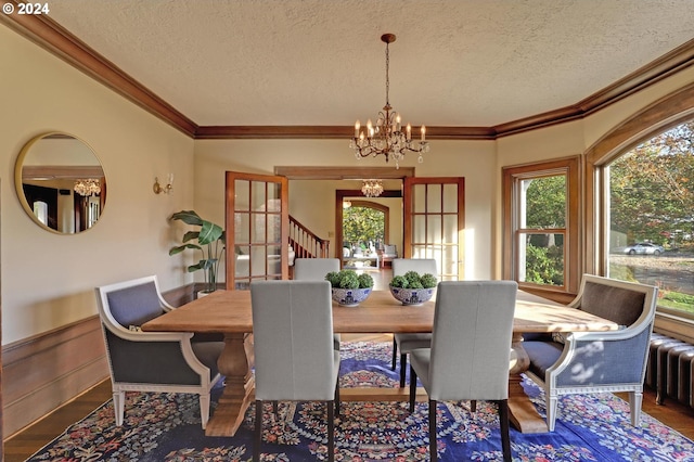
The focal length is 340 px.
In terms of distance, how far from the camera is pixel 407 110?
389 centimetres

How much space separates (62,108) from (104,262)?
4.06 feet

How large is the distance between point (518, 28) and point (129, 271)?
150 inches

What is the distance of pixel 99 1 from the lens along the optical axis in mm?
2105

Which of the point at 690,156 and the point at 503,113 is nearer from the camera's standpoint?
the point at 690,156

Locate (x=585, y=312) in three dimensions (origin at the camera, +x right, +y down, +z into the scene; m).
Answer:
(1.66, 0.57, 2.38)

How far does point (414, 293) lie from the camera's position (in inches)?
94.0

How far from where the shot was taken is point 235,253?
4.20 m

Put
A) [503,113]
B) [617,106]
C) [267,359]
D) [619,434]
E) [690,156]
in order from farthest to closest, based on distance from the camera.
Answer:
[503,113] → [617,106] → [690,156] → [619,434] → [267,359]

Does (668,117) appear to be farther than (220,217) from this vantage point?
No

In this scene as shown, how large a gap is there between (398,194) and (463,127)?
19.0ft

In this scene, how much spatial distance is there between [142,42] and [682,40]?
3955 mm

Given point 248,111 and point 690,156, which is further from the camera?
point 248,111

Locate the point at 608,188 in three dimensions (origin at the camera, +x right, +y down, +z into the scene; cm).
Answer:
(278, -45, 362)

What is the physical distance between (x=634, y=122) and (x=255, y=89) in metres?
3.55

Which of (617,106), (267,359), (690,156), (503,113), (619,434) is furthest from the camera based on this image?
(503,113)

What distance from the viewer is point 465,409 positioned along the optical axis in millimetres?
2473

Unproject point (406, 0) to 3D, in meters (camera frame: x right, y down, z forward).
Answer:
(0.36, -1.40, 2.07)

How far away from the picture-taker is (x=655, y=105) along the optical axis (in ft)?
9.45

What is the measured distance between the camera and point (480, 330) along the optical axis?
71.0 inches

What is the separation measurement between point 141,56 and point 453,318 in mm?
3041

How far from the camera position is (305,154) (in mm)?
4582

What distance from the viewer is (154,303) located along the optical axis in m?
2.66
